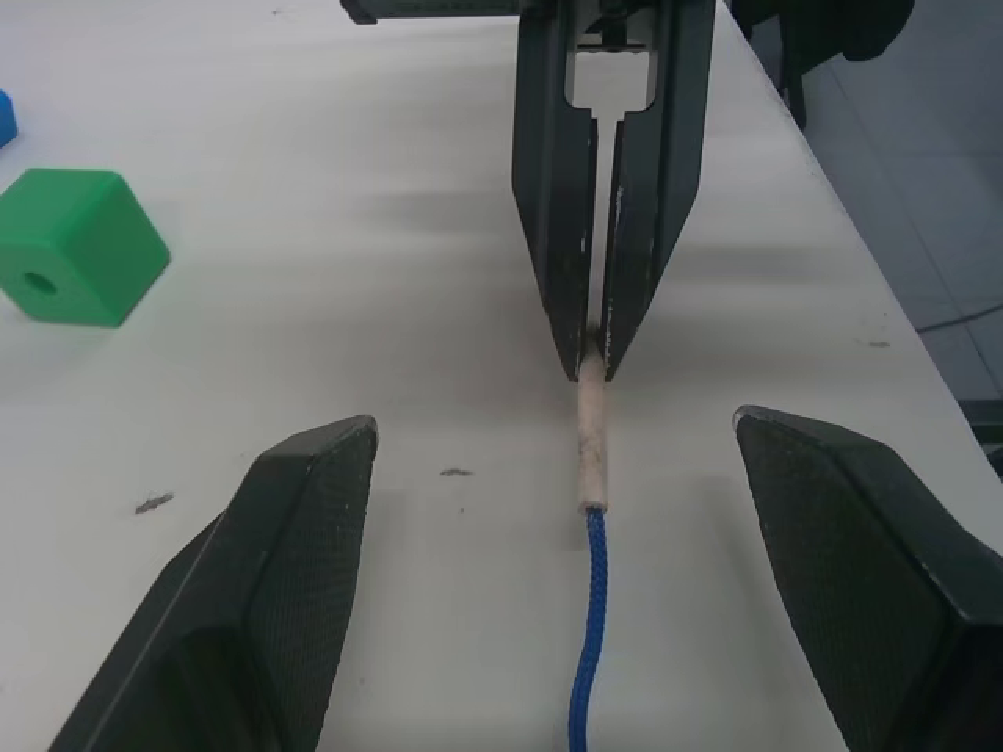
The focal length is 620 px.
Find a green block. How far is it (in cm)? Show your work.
Location: (82, 249)
Opposite edges: (84, 171), (84, 323)
Size in pixels = 323 - 171 = 152 px
True size ≈ 3.9 cm
Depth = focal length × true size / size in pixels = 620 × 3.9 / 152 = 15.9 cm
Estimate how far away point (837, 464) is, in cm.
7.3
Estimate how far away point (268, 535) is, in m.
0.06
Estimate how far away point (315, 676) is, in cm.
7.2
